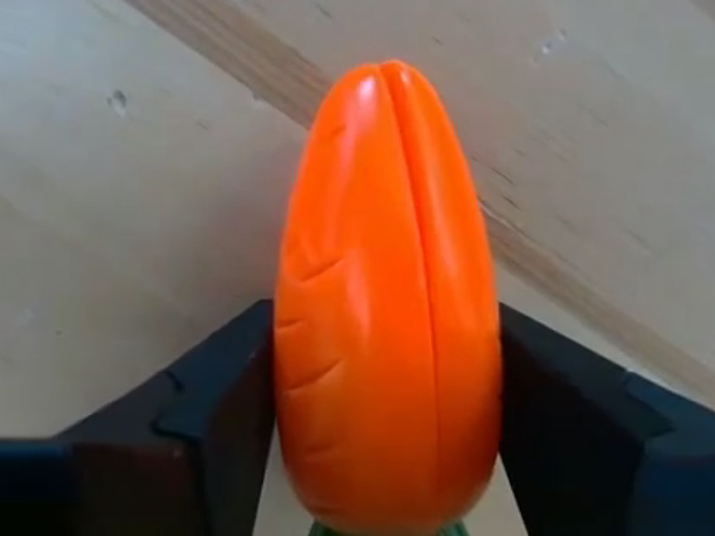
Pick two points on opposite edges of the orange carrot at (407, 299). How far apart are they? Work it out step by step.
Actual size ≈ 3.3 cm
Edge pixels: (276, 299), (495, 299)
Size in the image = 495 - 276 = 219 px
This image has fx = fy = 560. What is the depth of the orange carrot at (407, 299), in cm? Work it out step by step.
Distance = focal length · actual size / size in the image = 560 · 3.3 / 219 = 8.4 cm
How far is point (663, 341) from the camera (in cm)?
11.3
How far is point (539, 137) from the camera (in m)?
0.105
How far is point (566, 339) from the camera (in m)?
0.087
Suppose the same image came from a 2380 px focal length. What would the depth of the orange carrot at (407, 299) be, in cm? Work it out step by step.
Distance = focal length · actual size / size in the image = 2380 · 3.3 / 219 = 35.9 cm
